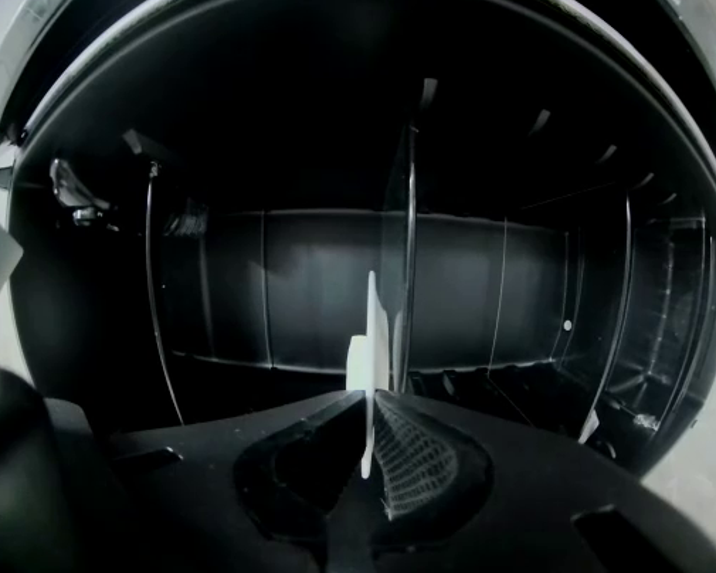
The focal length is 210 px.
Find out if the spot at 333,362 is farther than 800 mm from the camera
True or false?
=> false
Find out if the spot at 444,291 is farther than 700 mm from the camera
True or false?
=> false
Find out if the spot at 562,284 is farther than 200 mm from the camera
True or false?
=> true
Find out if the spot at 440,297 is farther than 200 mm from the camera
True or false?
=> true
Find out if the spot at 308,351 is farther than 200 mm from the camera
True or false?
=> true
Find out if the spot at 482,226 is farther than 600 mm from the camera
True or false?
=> false
